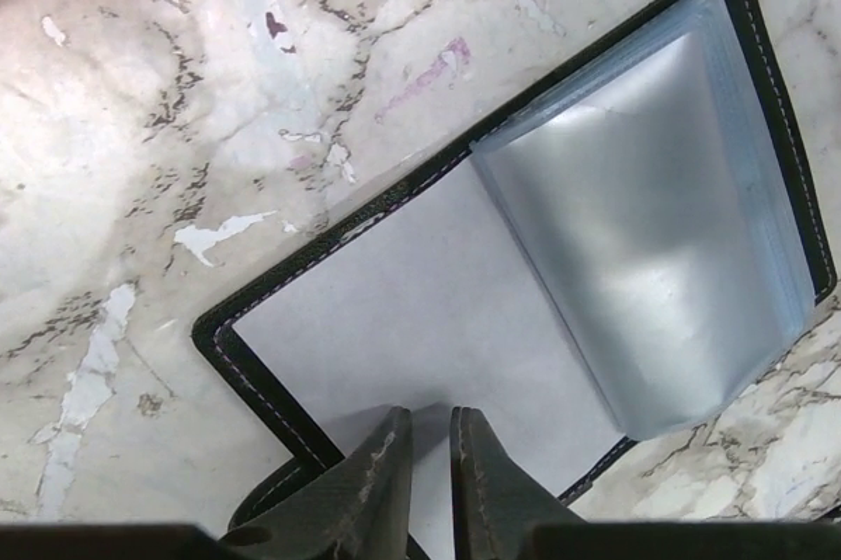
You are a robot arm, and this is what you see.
1. How far apart are the fingertips and the card holder at pixel column 576, row 280? [inches] Just the number.
1.9
